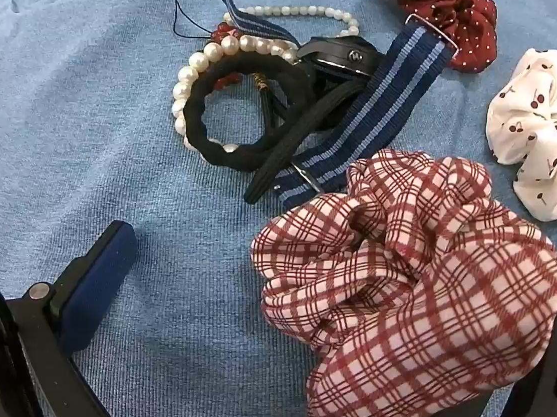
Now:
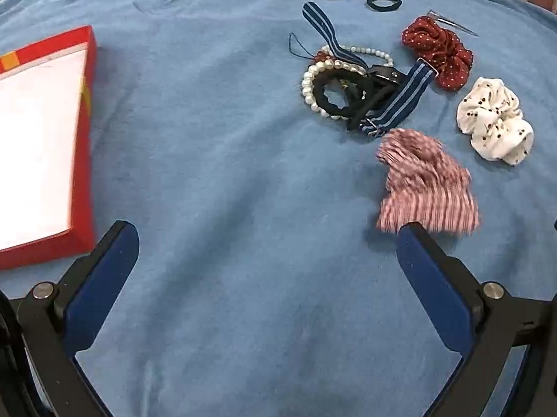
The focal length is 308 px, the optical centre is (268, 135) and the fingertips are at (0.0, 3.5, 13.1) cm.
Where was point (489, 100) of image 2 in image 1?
[549, 98]
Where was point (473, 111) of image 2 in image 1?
[521, 123]
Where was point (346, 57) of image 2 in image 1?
[256, 28]
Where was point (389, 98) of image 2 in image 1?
[350, 107]
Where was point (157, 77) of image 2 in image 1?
out of view
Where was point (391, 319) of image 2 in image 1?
out of view
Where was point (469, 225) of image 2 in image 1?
out of view
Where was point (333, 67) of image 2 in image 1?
[238, 49]
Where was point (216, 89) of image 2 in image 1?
[50, 118]
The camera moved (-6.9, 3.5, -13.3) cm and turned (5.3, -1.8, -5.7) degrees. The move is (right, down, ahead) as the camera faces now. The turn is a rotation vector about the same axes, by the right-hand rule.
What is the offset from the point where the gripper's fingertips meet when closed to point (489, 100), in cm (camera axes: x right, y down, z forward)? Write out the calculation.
Same point in image 1: (549, 98)
Lens distortion: large, but it mostly cancels out here
Without the rotation = (549, 98) rotated by (-5.3, 1.8, 5.7) degrees = (567, 155)
Disparity in x = 567 - 489 = 78 px
Pixels from centre = 567 - 268 = 299 px
Depth = (focal length * move right - pixels from centre * move ahead) / disparity = (308 * (-6.9) - 299 * (-13.3)) / 78 = (-2125.2 - (-3976.7)) / 78 = 1851.5 / 78 = 23.7 cm
Right of the camera ≈ 21.1 cm
Down from the camera ≈ -3.3 cm
From the fingertips = (right, down, depth) - fingertips = (21.1, -3.3, 23.7) - (0.0, 3.5, 13.1) = (21.1, -6.8, 10.6) cm
Between the fingers? no
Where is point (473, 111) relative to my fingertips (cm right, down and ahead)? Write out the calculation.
Same point in image 1: (521, 123)
Lens distortion: too large to triangulate
Depth by eye ≈ 23.5 cm
Right of the camera ≈ 18.7 cm
Down from the camera ≈ -2.1 cm
From the fingertips = (right, down, depth) - fingertips = (18.7, -2.1, 23.5) - (0.0, 3.5, 13.1) = (18.7, -5.6, 10.4) cm
Between the fingers? no
